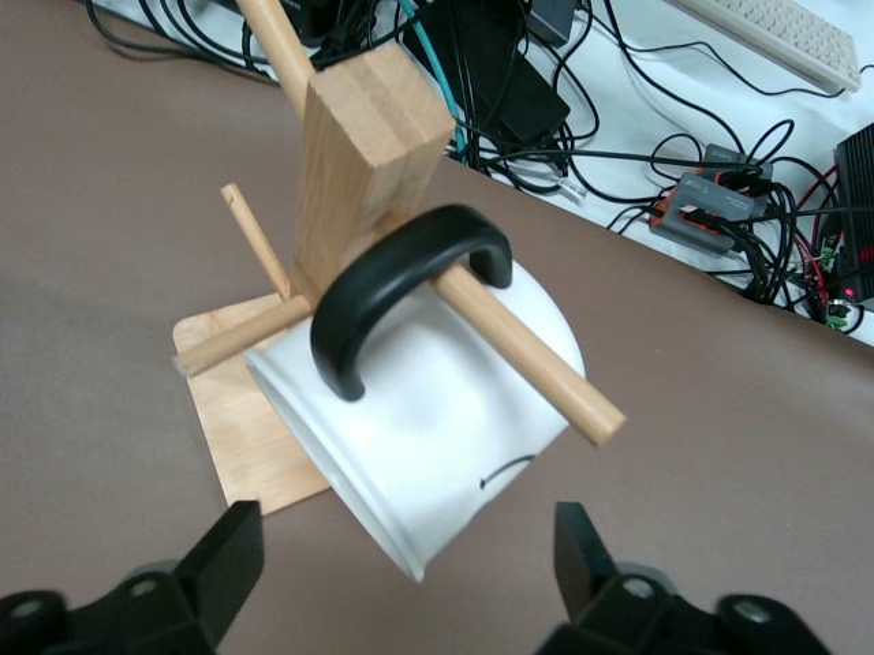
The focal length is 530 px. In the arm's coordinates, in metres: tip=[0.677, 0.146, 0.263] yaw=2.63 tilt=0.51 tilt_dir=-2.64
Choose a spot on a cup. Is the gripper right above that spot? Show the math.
Cup: at (451, 411)
Spot straight below the gripper: (408, 533)
Gap right in the picture: about 0.006 m
Gap up in the picture: about 0.033 m
Picture right, in the arm's axes = (cos(yaw), sin(yaw)) = (cos(2.63), sin(2.63)) = (-0.872, 0.490)
Picture up, in the arm's axes = (-sin(yaw), cos(yaw)) = (-0.490, -0.872)
Move = gap right * picture right + gap up * picture up = 0.006 * (-0.872, 0.490) + 0.033 * (-0.490, -0.872) = (-0.021, -0.026) m
Target = tip + move = (0.677, 0.146) + (-0.021, -0.026) = (0.656, 0.120) m
Length of the move = sqrt((-0.021)^2 + (-0.026)^2) = 0.033 m
Lined up (within 0.02 m)? 0.033 >= 0.02, so no
